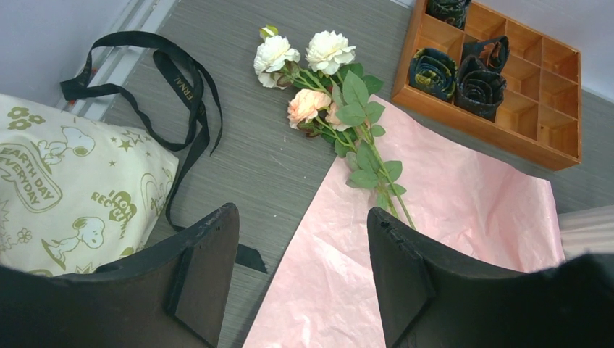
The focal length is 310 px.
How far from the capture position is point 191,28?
50.0 centimetres

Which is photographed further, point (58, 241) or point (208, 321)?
point (58, 241)

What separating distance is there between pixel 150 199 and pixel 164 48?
0.811ft

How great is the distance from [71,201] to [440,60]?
55.8 centimetres

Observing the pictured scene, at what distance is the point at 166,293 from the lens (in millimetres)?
74

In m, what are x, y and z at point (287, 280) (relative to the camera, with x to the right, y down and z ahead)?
(-0.025, 0.137, 0.410)

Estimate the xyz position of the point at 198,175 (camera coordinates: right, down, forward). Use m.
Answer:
(-0.150, 0.000, 0.433)

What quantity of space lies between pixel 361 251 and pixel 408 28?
1.427ft

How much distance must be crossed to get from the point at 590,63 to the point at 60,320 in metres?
0.901

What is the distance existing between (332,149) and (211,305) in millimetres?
399

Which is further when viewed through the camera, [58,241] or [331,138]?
[331,138]

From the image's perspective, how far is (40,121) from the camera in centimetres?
30.0

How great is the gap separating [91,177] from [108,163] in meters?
0.024

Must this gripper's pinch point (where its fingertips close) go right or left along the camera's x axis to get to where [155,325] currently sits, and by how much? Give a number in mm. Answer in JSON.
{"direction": "left", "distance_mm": 31}

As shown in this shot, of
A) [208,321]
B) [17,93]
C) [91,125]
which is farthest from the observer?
[17,93]

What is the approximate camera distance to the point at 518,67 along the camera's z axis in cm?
59.9

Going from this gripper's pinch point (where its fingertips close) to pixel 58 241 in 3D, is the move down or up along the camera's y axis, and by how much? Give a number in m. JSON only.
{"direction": "down", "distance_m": 0.046}

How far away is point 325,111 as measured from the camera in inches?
19.78

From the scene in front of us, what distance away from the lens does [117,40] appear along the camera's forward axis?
18.38 inches

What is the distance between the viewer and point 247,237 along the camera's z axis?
425mm

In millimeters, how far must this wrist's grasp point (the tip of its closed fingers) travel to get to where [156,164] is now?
285

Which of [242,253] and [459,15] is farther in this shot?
[459,15]

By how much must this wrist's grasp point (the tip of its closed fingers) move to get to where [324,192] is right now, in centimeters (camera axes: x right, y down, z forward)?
(2.8, 0.7, 31.6)

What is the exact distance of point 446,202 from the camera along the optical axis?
1.662 ft

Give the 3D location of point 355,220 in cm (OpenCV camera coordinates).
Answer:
(7.3, 6.5, 46.4)

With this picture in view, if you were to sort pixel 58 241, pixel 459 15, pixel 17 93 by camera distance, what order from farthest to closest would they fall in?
1. pixel 459 15
2. pixel 17 93
3. pixel 58 241

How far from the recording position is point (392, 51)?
1.894 feet
